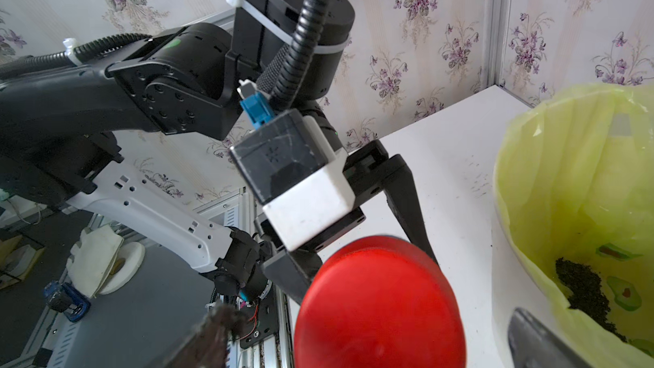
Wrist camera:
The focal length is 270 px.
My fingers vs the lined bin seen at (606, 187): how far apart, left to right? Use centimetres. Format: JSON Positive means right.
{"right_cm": 27.5}
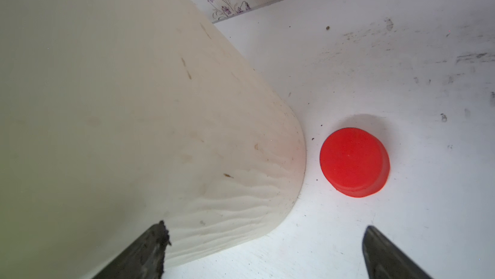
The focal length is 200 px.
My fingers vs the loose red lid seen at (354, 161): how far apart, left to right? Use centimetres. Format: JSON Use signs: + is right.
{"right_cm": 9.5}
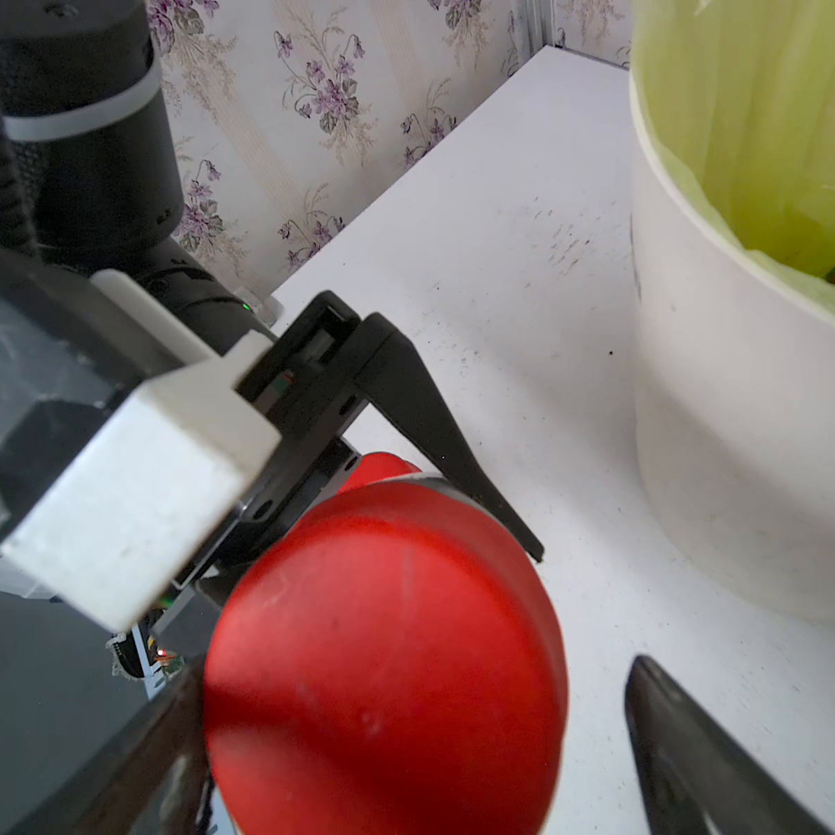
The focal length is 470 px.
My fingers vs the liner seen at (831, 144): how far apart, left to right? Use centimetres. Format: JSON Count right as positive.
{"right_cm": 21.9}
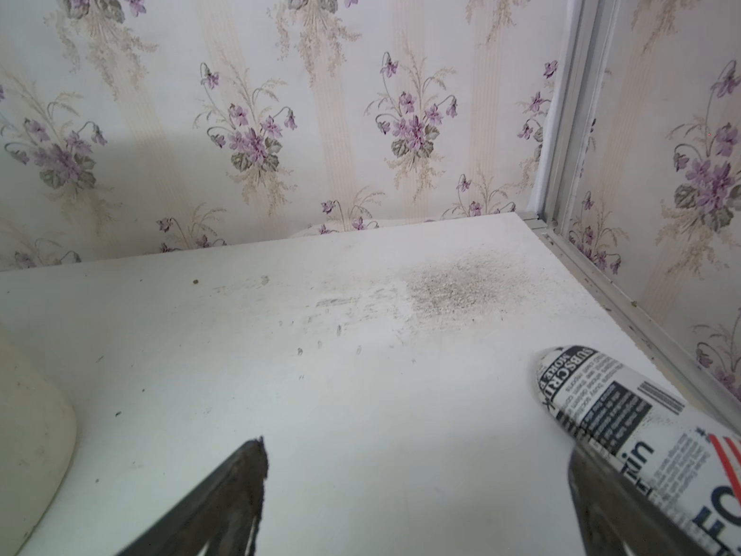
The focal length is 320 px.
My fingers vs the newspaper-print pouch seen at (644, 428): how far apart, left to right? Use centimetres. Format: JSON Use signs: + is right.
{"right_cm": 13.6}
